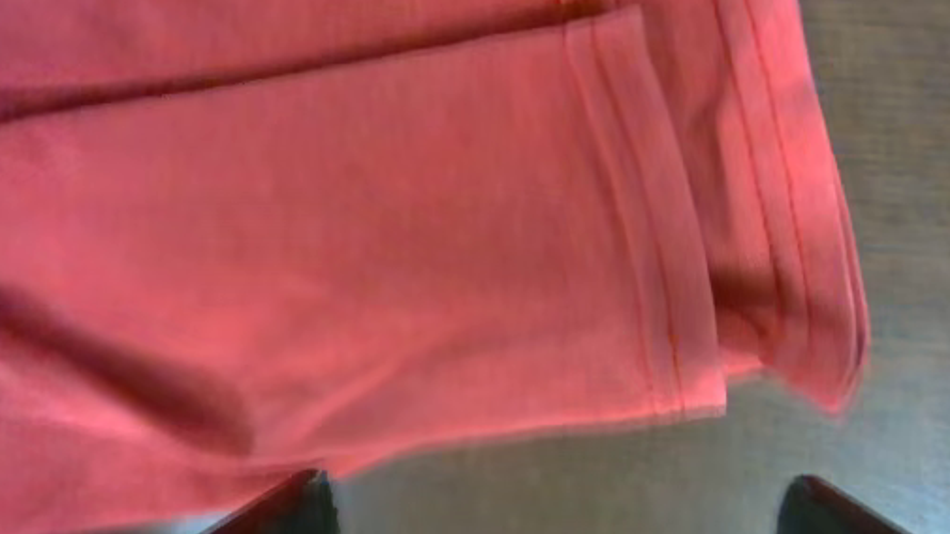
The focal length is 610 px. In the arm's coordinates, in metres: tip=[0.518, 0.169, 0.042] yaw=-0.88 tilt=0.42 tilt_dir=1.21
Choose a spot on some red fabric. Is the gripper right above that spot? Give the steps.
Red fabric: pixel (401, 204)
Going straight down, the gripper lands at: (598, 422)
Gap right in the picture ≈ -0.047 m
Gap up in the picture ≈ 0.049 m
Picture right, in the arm's axes = (cos(yaw), sin(yaw)) = (cos(-0.88), sin(-0.88)) = (0.637, -0.771)
Picture up, in the arm's axes = (-sin(yaw), cos(yaw)) = (0.771, 0.637)
Move = gap right × picture right + gap up × picture up = -0.047 × (0.637, -0.771) + 0.049 × (0.771, 0.637) = (0.008, 0.067) m
Goal = tip + move = (0.518, 0.169) + (0.008, 0.067) = (0.526, 0.236) m
Distance to move = √(0.008² + 0.067²) = 0.067 m
Lined up (within 0.02 m)? 0.067 ≥ 0.02, so no
